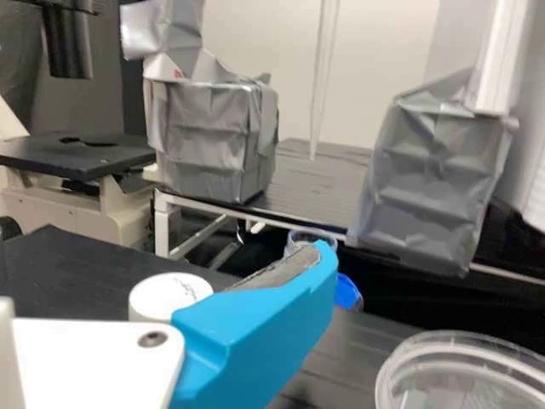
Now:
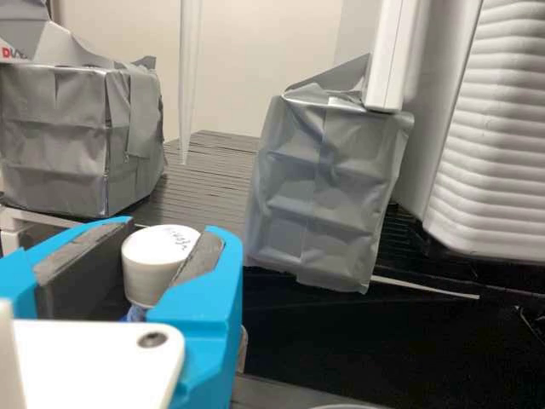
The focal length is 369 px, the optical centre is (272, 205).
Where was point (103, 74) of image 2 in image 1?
[248, 90]
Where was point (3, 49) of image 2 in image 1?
[175, 71]
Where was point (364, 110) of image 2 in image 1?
[472, 115]
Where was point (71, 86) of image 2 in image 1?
[222, 99]
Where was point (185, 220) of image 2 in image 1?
[297, 209]
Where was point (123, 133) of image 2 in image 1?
[255, 136]
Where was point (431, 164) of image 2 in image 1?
[531, 162]
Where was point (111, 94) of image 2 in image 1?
[251, 105]
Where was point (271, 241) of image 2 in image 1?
[379, 226]
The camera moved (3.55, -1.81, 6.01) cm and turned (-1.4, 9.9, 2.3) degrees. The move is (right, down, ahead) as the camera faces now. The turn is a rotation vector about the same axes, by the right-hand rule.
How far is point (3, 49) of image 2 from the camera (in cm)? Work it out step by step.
In image 1: (175, 71)
Lens distortion: small
Corrected for the turn = (175, 71) rotated by (1.4, -9.9, -2.3) degrees = (95, 57)
Disparity in x = 95 − 3 = 92 px
Pixels from centre = 95 − 272 = -177 px
Depth = (focal length × move right − pixels from centre × move ahead) ÷ disparity = (369 × 3.55 − (-177) × 6.01) ÷ 92 = (1309.95 − (-1063.77)) ÷ 92 = 2373.72 ÷ 92 = 25.8 cm
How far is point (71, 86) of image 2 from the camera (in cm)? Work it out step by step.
In image 1: (222, 99)
Lens distortion: small
Corrected for the turn = (222, 99) rotated by (1.4, -9.9, -2.3) degrees = (149, 88)
Disparity in x = 149 − 71 = 78 px
Pixels from centre = 149 − 272 = -123 px
Depth = (focal length × move right − pixels from centre × move ahead) ÷ disparity = (369 × 3.55 − (-123) × 6.01) ÷ 78 = (1309.95 − (-739.23)) ÷ 78 = 2049.18 ÷ 78 = 26.3 cm
